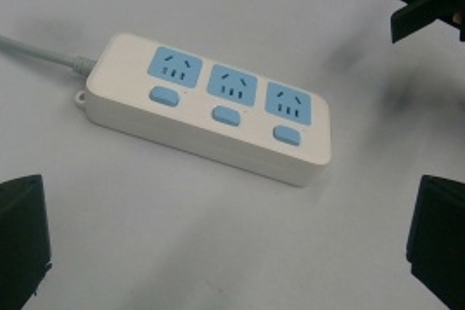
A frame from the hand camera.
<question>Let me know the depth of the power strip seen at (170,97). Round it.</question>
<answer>Looks like 0.24 meters.</answer>
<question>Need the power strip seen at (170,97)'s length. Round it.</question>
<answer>Approximately 0.16 meters.</answer>
